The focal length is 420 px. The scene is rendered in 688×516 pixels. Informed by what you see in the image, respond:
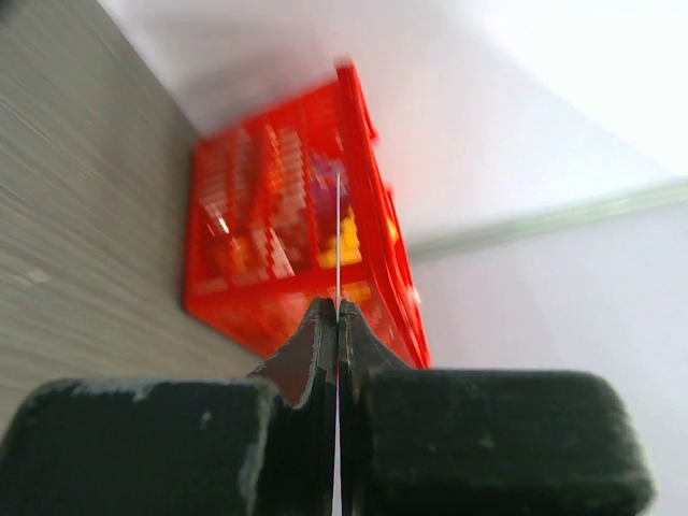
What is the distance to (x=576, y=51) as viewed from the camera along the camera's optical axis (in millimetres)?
602

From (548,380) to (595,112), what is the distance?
82.6 cm

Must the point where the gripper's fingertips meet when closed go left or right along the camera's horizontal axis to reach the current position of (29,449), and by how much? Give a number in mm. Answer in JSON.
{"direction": "left", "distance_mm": 20}

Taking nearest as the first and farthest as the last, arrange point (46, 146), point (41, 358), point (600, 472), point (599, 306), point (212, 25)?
point (600, 472), point (41, 358), point (46, 146), point (212, 25), point (599, 306)

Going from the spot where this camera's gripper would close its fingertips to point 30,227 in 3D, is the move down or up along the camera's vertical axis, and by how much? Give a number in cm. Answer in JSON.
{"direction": "up", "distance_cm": 4.2}

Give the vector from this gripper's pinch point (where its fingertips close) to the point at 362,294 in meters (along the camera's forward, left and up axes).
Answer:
(0.269, -0.021, -0.015)

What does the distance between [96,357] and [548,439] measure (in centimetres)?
36.9

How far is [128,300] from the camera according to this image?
14.91 inches

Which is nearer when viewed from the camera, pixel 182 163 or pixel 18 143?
pixel 18 143

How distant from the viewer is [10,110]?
1.001ft

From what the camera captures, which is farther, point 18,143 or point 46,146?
point 46,146

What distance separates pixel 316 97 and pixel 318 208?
0.494 feet

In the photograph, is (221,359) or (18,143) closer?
(18,143)

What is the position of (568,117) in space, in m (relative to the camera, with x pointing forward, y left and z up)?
(0.713, -0.380, 0.243)

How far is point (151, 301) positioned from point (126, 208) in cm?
9.4

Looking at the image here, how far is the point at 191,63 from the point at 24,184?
0.328 meters

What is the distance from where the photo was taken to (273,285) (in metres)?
0.422

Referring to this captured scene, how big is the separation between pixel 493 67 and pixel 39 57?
0.557m

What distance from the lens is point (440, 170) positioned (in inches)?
31.62

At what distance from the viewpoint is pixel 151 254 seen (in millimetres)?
430

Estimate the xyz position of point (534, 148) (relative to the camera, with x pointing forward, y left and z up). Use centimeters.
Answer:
(77.4, -35.0, 20.6)

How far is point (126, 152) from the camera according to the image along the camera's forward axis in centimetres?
42.9

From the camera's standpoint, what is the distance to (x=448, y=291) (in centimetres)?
96.4

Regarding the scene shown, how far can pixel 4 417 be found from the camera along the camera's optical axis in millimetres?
249

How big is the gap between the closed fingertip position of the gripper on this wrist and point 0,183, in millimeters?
276

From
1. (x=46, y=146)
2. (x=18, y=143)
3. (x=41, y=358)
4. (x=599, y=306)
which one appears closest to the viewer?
(x=41, y=358)

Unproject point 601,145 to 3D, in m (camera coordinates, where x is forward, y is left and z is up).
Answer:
(0.778, -0.477, 0.214)
